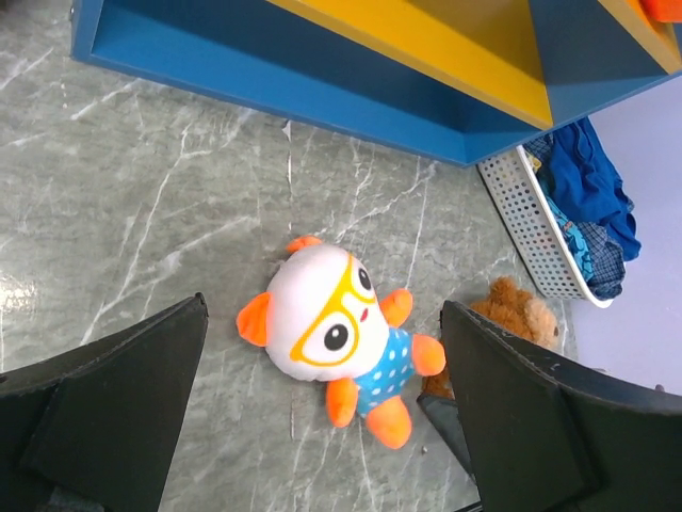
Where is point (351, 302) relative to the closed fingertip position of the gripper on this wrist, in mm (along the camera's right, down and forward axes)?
(15, 18, 189)

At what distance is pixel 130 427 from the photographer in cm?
9.6

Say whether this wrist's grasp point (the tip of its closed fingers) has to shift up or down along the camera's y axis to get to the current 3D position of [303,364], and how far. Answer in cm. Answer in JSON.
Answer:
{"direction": "down", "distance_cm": 6.6}

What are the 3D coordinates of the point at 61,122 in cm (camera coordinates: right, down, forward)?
(-20.9, -10.3, 31.0)

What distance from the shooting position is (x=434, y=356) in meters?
0.391

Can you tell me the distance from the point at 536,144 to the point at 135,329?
0.620 m

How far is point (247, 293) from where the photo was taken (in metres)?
0.376

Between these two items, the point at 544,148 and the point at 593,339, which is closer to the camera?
the point at 544,148

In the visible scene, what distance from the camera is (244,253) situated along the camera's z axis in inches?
15.04

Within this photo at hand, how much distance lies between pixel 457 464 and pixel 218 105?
48.1 cm

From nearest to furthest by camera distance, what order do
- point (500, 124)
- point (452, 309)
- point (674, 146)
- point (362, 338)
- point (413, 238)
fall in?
1. point (452, 309)
2. point (362, 338)
3. point (413, 238)
4. point (500, 124)
5. point (674, 146)

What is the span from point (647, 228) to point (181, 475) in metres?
0.799

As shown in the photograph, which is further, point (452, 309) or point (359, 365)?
point (359, 365)

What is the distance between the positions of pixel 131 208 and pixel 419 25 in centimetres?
29.7

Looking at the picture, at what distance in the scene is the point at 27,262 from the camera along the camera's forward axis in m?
0.281

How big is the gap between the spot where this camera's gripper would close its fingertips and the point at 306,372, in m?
0.205

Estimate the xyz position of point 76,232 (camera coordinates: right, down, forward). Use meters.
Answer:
(-0.193, -0.019, 0.302)

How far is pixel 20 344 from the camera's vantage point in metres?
0.270

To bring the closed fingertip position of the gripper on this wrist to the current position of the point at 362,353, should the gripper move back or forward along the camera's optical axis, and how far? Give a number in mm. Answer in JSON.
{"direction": "forward", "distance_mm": 197}

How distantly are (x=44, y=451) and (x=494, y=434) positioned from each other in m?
0.090

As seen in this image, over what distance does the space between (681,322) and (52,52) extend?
2.929 ft

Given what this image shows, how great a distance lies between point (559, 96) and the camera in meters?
0.515

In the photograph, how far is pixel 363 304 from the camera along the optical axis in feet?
1.137

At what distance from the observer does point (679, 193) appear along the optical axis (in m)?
0.685

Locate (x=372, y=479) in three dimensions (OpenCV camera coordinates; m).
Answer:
(0.033, 0.222, 0.418)

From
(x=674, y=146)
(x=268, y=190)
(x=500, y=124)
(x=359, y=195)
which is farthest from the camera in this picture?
(x=674, y=146)

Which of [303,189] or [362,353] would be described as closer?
[362,353]
